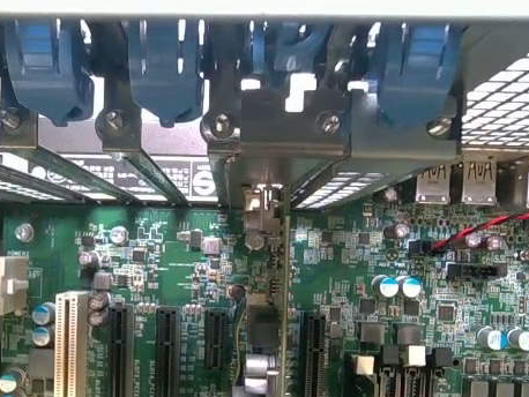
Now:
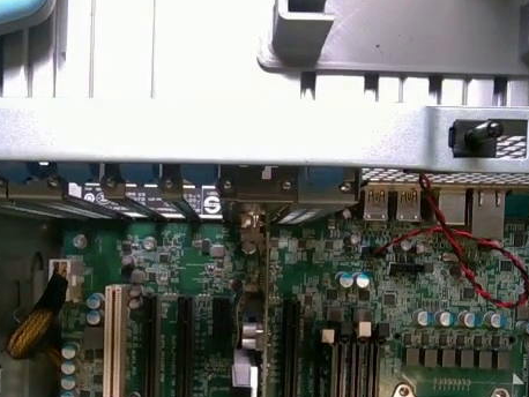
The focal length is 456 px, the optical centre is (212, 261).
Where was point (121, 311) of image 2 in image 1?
[78, 327]
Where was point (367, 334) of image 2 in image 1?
[420, 362]
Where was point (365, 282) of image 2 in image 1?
[415, 289]
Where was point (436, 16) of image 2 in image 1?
out of view
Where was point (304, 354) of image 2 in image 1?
[328, 387]
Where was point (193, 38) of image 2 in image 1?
out of view
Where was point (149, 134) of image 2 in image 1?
out of view
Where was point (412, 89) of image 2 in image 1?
hidden
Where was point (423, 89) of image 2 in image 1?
hidden
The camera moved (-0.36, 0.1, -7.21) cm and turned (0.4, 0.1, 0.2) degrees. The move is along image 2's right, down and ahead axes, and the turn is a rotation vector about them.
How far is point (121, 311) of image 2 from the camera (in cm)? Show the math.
Same point in image 1: (78, 327)
Lens distortion: small
Corrected for the turn = (78, 327) rotated by (-0.4, -0.1, -0.2) degrees = (77, 331)
Shift in x = 77 - 121 = -44 px
Pixels from centre = 77 - 212 = -135 px
Depth = (focal length · move right - pixels from centre · move ahead) / shift = (456 · (-0.36) - (-135) · (-7.21)) / (-44) = (-164.16 - 973.35) / (-44) = -1137.51 / (-44) = 25.9 cm
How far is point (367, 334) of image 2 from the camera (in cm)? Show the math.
Same point in image 1: (420, 362)
Lens distortion: small
Corrected for the turn = (420, 362) rotated by (-0.4, -0.1, -0.2) degrees = (420, 365)
Shift in x = 420 - 367 = 53 px
Pixels from centre = 420 - 212 = 208 px
Depth = (focal length · move right - pixels from centre · move ahead) / shift = (456 · (-0.36) - 208 · (-7.21)) / 53 = (-164.16 - (-1499.68)) / 53 = 1335.52 / 53 = 25.2 cm
